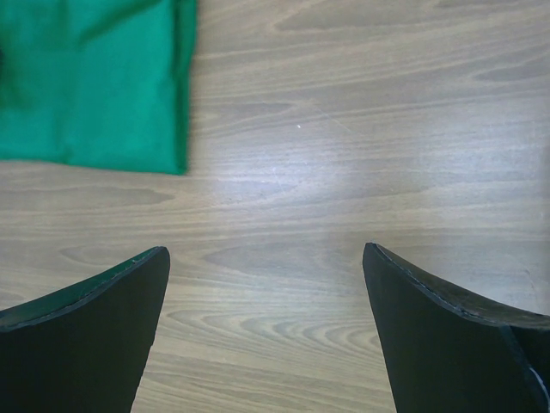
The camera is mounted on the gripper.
> Pixel x=444, y=329 — depth? Measure in mm. Roughly is fine. Spell it out.
Seventy-seven millimetres.
> What is the true 3D distance from pixel x=376, y=101 to pixel x=326, y=64? Measure in mm. Roughly is fine. Spell it out.
Fifty-five millimetres.
> What's the depth to pixel x=326, y=64? Measure in mm. Roughly is fine. Spell it out.
Two hundred ninety-one millimetres.
> What's the range from the camera to pixel x=296, y=235? Measure in mm. Roughly is fine. Spell it out.
Three hundred eleven millimetres.
> Work out how far pixel x=392, y=86 is from the camera's viewpoint. Measure in mm. Roughly is fine. Spell it out.
Two hundred seventy-two millimetres.
> Checking: how far is pixel x=376, y=101 from my camera right now? Measure in mm. Roughly is fine. Spell it out.
Two hundred seventy-seven millimetres.
> Camera distance of pixel x=244, y=158? Measure in mm. Roughly is fine. Spell it out.
Three hundred twenty-five millimetres.
